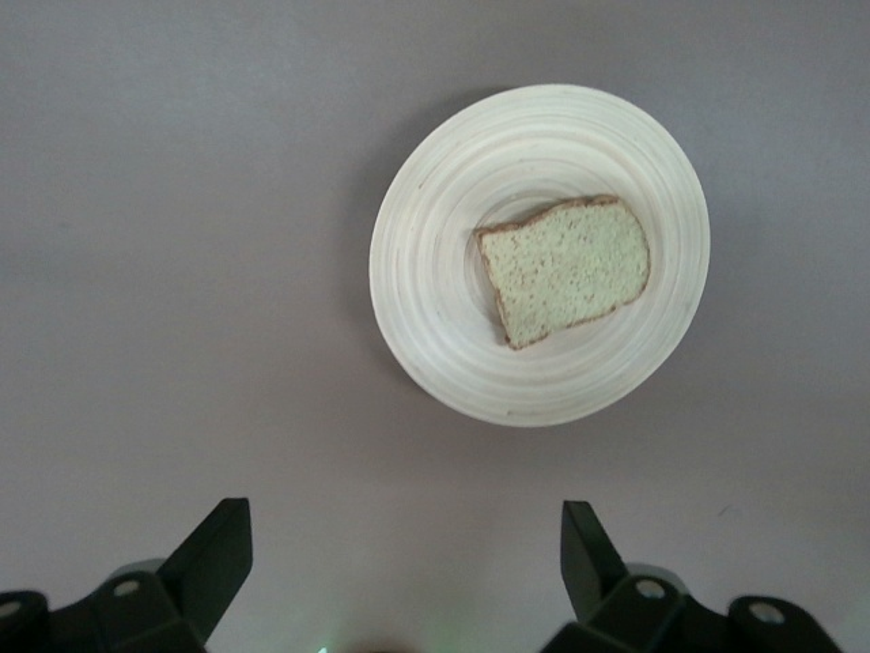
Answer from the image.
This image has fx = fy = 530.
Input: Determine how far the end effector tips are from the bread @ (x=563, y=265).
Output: About 354 mm.
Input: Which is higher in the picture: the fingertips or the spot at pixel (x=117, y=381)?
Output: The spot at pixel (x=117, y=381).
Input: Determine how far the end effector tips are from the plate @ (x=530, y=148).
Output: About 363 mm.
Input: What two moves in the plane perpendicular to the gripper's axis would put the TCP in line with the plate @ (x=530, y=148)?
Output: 87 mm right, then 191 mm up.
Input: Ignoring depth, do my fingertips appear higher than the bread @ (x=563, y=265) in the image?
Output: No.
